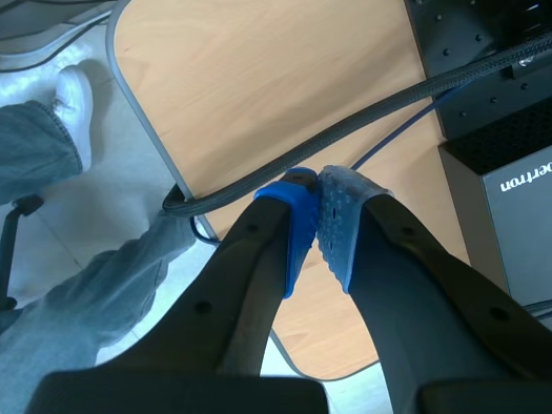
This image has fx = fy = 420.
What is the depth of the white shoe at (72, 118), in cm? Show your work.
Actual size ~ 6.9 cm
Edges: (58, 118), (90, 118)
Apparent size = 90 - 58 = 32 px
Depth = focal length * actual size / apparent size = 420 * 6.9 / 32 = 90.6 cm
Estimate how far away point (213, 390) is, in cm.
4.6
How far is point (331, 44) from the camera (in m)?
0.35
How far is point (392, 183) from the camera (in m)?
0.41
